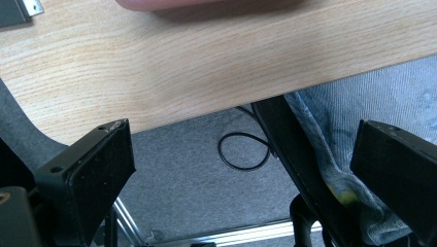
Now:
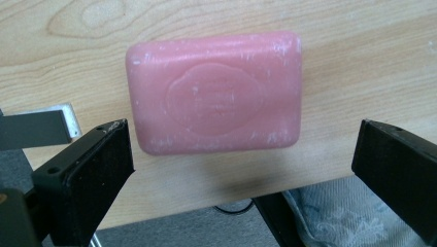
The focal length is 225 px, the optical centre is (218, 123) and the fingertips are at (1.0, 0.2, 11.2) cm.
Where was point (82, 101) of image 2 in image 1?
out of view
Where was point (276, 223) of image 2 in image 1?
[294, 165]
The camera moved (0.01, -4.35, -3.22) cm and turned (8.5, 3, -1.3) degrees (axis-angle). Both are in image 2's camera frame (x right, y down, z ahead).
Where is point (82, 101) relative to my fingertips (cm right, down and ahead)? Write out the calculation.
Match in image 1: out of view, so can't triangulate
Depth: about 12.9 cm
Right of the camera = (x - centre x) * depth / focal length = (82 - 218) * 12.9 / 225 = -7.8 cm
Down from the camera = (y - centre y) * depth / focal length = (101 - 123) * 12.9 / 225 = -1.3 cm
From the fingertips = (right, down, depth) - fingertips = (-7.8, -1.3, 12.9) - (1.0, 0.2, 11.2) = (-8.8, -1.5, 1.7) cm
Is that point where the fingertips would close? no
